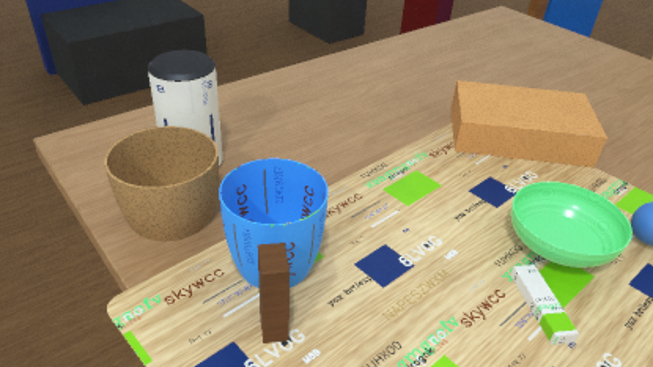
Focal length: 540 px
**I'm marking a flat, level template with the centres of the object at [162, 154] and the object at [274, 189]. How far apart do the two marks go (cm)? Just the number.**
13

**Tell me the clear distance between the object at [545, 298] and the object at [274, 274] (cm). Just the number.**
21

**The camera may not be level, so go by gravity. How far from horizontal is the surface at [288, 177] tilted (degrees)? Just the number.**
88

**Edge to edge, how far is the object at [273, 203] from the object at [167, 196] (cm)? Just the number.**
3

